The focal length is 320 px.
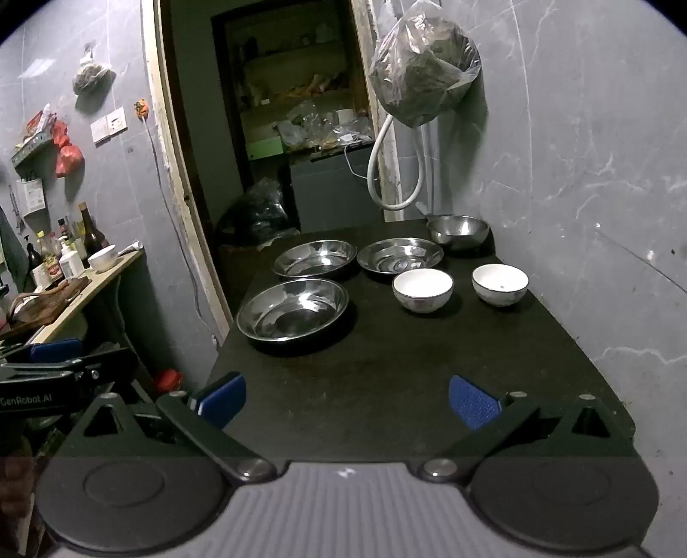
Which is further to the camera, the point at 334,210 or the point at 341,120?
the point at 341,120

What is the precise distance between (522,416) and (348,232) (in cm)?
74.3

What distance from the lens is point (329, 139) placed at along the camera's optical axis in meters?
1.448

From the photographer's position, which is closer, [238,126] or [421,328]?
[421,328]

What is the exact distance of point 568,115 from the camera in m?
0.262

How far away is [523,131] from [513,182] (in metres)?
0.094

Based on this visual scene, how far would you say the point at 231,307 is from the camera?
4.360 ft

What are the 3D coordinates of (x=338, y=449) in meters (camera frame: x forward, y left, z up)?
(0.276, 0.009, -0.144)

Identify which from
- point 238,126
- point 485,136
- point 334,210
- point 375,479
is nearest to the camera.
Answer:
point 375,479

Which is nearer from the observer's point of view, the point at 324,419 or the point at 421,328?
the point at 324,419

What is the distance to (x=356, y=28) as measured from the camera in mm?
766

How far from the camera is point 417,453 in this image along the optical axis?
0.850 ft

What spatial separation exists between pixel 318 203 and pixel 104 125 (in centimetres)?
101.1

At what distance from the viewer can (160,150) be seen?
0.888 m

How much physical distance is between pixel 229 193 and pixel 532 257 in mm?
2077

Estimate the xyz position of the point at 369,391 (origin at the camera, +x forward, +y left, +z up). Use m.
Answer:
(0.337, -0.022, -0.103)

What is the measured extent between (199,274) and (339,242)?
29.05 inches

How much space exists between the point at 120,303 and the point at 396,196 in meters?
1.232

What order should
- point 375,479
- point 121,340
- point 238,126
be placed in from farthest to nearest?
1. point 238,126
2. point 121,340
3. point 375,479

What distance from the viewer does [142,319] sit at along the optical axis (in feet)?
3.919

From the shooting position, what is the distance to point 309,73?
1.802 meters

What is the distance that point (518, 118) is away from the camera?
37.3 cm

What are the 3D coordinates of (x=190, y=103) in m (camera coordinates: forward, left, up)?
(1.566, 1.002, 1.225)
